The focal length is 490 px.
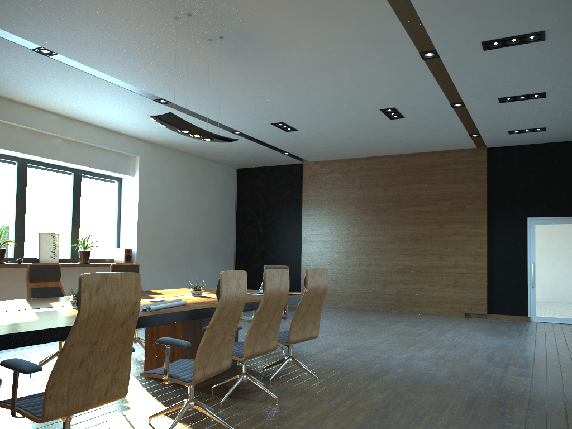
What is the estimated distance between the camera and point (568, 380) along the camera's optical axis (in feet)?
16.9

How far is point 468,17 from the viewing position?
5063 mm

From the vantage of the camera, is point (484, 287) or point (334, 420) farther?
point (484, 287)

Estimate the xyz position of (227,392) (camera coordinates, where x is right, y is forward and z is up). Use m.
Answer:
(-0.48, 4.07, -1.28)

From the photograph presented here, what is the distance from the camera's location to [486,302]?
10589mm

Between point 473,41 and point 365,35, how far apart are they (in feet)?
4.12

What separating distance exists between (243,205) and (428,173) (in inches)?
201

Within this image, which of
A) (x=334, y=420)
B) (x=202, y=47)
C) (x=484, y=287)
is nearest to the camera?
(x=334, y=420)

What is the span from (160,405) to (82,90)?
5.43 meters

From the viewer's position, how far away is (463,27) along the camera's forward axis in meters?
5.29

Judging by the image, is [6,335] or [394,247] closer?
[6,335]

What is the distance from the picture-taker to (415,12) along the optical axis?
5.00 meters

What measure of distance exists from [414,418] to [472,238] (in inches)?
305

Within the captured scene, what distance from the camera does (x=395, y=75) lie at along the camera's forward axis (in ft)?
22.0

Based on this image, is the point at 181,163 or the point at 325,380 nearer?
the point at 325,380

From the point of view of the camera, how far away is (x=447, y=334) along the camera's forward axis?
820cm

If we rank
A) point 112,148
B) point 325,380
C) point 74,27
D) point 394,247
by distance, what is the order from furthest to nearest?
point 394,247, point 112,148, point 74,27, point 325,380

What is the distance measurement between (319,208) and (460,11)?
7.76 meters

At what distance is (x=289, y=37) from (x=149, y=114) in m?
4.00

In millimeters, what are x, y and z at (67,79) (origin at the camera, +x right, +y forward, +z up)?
(-3113, 7043, 2253)

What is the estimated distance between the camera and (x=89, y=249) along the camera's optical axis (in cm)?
1004

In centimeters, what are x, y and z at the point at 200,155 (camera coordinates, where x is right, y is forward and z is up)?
(-211, 1216, 201)

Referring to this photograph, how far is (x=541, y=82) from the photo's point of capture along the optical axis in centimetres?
688
